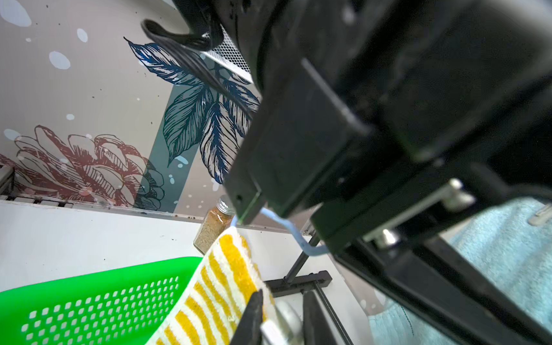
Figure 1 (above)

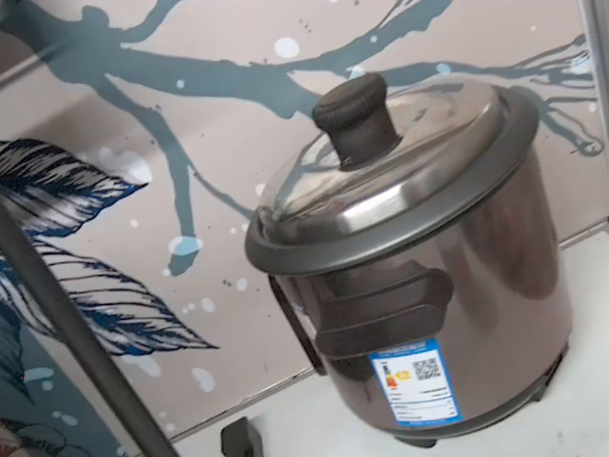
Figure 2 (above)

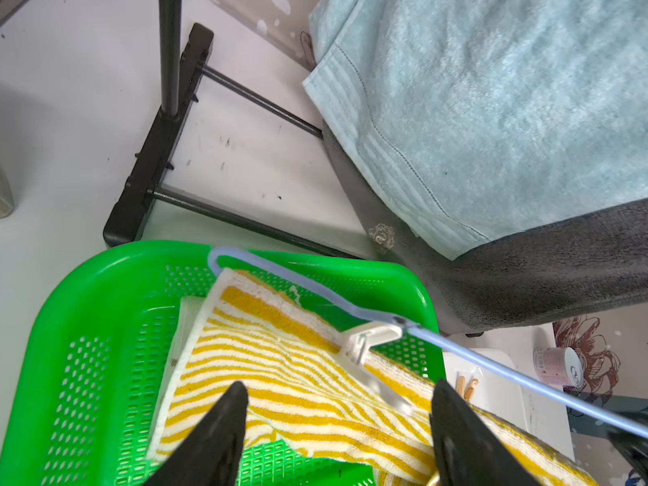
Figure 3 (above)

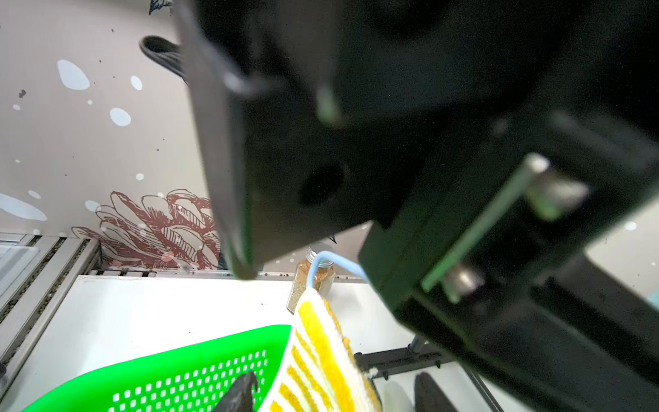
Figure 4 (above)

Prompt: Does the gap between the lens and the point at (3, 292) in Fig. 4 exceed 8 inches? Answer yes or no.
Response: Yes.

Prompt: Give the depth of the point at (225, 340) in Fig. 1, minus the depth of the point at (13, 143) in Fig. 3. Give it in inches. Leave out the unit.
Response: -5.0

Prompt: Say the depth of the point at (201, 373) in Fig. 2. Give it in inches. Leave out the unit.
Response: 23.9

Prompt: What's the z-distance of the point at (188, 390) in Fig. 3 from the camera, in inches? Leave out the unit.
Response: 8.5

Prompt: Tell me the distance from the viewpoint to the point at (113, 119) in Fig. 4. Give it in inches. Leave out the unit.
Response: 16.0

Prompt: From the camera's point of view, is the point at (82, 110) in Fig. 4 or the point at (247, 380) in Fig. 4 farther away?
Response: point at (82, 110) in Fig. 4

